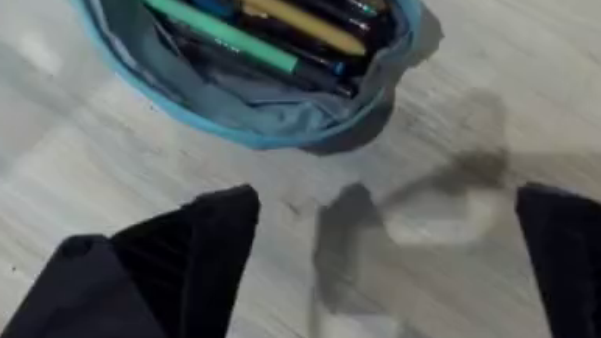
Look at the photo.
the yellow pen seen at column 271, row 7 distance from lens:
31.4 centimetres
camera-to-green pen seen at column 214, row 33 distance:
31.8 centimetres
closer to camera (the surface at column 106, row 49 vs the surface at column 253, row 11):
the surface at column 106, row 49
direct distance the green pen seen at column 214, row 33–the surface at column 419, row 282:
18.2 centimetres
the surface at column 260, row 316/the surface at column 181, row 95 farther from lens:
the surface at column 260, row 316
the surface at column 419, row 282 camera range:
32.7 centimetres
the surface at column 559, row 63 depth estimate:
30.1 centimetres
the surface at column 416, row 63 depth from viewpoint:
32.4 centimetres
